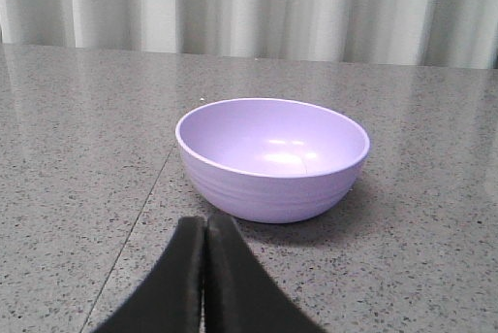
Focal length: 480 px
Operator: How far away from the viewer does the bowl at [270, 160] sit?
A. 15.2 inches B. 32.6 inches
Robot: A
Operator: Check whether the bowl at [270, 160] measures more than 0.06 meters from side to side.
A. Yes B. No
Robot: A
